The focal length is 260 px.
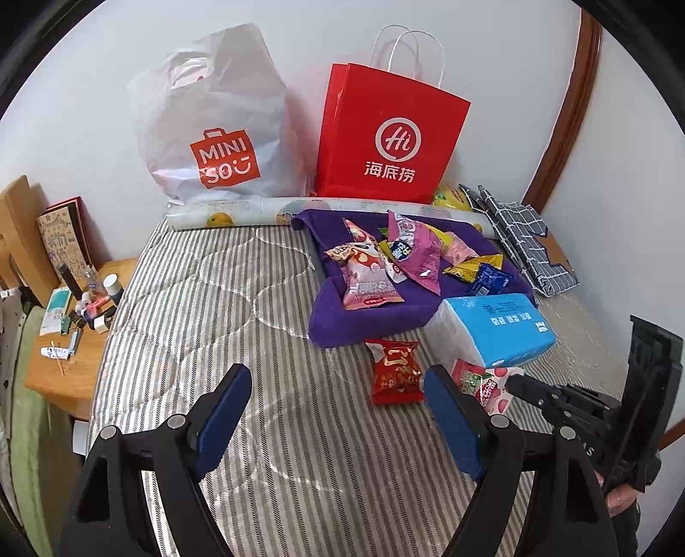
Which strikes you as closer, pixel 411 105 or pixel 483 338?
pixel 483 338

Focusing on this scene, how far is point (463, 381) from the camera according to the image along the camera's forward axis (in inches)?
8.36

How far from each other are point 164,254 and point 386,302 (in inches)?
12.06

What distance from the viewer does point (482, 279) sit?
1.061 feet

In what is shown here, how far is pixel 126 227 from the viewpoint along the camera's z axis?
18.25 inches

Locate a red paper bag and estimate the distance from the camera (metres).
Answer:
(392, 137), 0.380 metres

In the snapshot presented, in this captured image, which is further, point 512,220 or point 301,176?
point 512,220

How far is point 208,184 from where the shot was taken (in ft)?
1.10

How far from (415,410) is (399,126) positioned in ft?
1.37

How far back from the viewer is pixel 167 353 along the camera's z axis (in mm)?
217

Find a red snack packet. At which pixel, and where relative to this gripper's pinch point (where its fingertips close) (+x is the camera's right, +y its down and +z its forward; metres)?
(395,370), offset (0.052, 0.030, 0.095)

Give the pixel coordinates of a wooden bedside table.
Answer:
(78, 378)

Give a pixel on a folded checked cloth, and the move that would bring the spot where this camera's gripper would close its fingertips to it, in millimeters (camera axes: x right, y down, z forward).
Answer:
(522, 239), offset (381, -155, 306)

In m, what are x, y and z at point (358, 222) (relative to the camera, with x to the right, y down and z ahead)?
(0.033, -0.118, 0.402)

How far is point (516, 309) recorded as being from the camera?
0.854ft

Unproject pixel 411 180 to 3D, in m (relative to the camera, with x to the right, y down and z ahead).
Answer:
(0.138, -0.220, 0.447)

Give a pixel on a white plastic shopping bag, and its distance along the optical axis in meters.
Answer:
(213, 124), 0.265 meters

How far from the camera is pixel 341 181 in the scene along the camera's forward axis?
433 mm

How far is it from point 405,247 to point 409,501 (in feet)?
0.95

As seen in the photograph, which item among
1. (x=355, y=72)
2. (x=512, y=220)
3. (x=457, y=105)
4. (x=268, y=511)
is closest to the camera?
(x=268, y=511)

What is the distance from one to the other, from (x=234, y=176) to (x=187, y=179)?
0.08m

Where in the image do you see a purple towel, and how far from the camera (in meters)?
(359,321), 0.248 meters

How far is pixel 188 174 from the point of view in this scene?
1.036 ft
